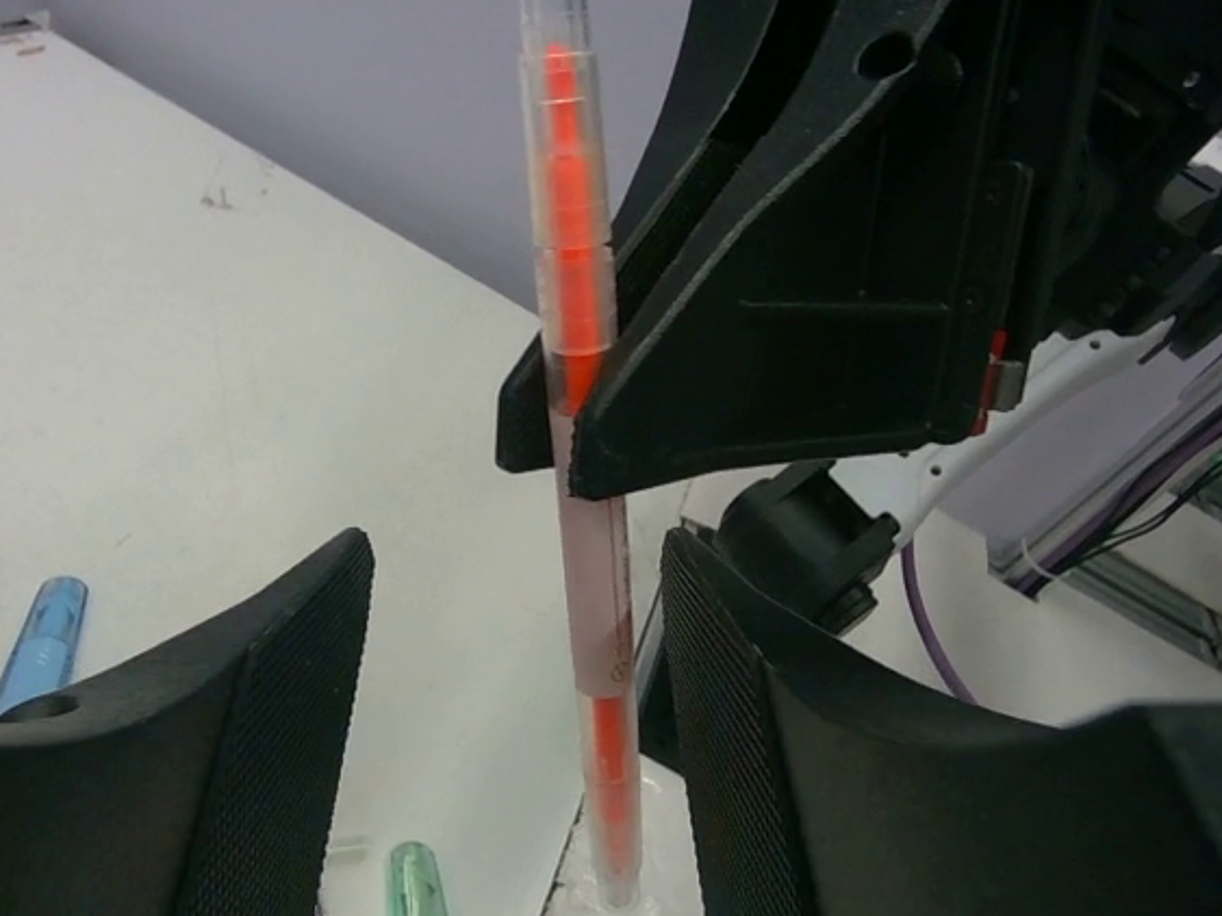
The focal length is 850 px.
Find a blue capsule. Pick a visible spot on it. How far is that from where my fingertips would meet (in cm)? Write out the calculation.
Where the fingertips would meet: pixel (506, 591), depth ≈ 14.8 cm
Blue capsule: pixel (40, 647), depth ≈ 36.8 cm
Forward = object depth − fingertip depth = 36.8 − 14.8 = 22.0 cm
Right of the fingertips ≈ -21.7 cm
Down from the fingertips ≈ 6.2 cm
Straight-line distance = √(forward² + right² + down²) = √(22.0² + (-21.7)² + 6.2²) = 31.5 cm
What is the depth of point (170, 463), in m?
0.481
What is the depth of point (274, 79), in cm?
75.4
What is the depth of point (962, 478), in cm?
44.0
